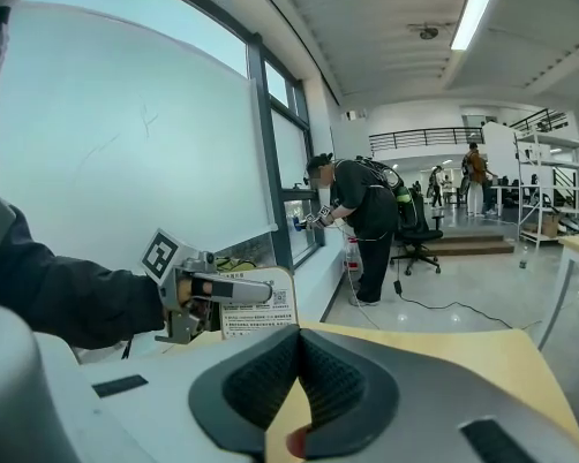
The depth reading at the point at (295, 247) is 1.76 m.
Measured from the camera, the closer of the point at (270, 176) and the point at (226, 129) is the point at (226, 129).
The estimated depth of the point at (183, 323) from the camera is 0.19 m.
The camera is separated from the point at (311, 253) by 1.90 m.
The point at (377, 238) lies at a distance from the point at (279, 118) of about 1.41 m.
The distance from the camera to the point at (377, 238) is 1.27 m.
